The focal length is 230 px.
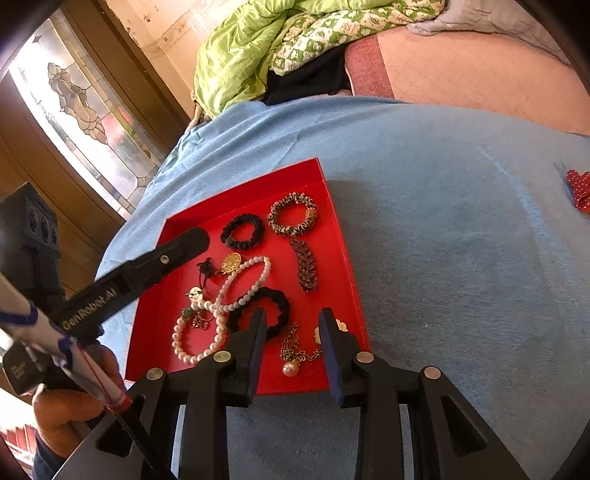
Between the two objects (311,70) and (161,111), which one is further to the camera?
(161,111)

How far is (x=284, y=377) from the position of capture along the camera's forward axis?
0.156 metres

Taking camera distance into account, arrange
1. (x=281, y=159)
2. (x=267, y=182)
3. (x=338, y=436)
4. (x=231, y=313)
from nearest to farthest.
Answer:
(x=338, y=436), (x=231, y=313), (x=267, y=182), (x=281, y=159)

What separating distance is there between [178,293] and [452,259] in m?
0.292

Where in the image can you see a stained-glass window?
[85,96]

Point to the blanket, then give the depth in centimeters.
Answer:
(461, 240), 16.1 centimeters

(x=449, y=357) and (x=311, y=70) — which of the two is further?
(x=311, y=70)

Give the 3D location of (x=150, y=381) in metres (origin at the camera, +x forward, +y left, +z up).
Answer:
(0.058, 0.048, -0.044)

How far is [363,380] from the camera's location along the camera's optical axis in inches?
2.64

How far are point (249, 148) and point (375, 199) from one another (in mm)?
279

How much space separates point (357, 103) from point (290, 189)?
29.2cm

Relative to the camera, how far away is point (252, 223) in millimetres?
267

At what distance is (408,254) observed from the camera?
0.178 meters

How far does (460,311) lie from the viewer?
0.133 meters

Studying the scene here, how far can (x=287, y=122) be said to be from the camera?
41.3 centimetres

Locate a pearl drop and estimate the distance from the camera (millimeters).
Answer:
(291, 369), 150 millimeters

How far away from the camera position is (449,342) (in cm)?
12.4

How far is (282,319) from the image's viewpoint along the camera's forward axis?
0.177 meters

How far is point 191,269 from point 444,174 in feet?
1.077

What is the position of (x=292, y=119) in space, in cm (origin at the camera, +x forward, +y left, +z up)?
(41.4, -0.4, 28.3)
